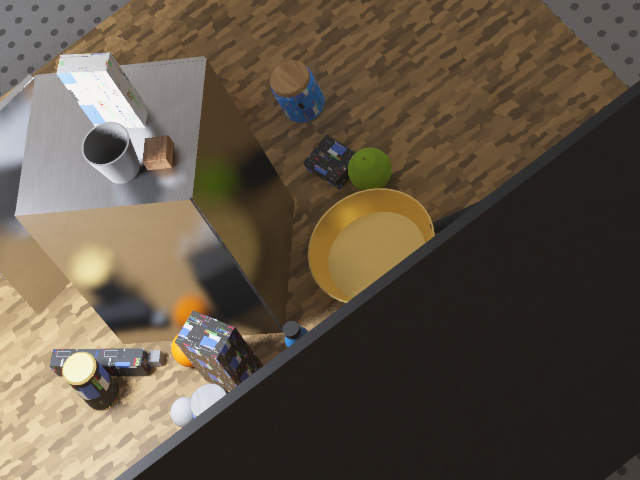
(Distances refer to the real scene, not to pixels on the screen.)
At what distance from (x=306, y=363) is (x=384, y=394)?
0.252m

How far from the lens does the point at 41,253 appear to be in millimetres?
4102

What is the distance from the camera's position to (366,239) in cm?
406.2

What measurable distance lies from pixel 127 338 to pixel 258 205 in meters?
0.380

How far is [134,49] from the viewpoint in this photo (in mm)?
4435

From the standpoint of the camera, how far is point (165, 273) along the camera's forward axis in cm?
384.1

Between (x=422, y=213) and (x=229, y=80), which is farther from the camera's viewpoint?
(x=229, y=80)

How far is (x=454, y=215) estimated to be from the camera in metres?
3.974

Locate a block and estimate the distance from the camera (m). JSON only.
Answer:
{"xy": [158, 152], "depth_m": 3.626}

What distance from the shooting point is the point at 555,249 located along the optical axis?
3.707 metres

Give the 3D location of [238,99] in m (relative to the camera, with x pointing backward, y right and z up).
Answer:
(-4.302, -0.160, 0.275)

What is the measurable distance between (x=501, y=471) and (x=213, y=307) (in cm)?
65.7

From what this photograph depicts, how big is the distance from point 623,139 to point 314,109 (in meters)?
0.801

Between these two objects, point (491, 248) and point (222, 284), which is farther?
point (222, 284)

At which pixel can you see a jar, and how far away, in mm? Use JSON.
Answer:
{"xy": [297, 91], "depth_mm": 4141}

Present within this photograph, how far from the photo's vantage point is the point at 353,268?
4040mm

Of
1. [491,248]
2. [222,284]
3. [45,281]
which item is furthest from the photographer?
[45,281]

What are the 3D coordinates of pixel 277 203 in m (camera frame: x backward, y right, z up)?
(-4.047, -0.078, 0.067)

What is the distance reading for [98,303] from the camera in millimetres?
3964
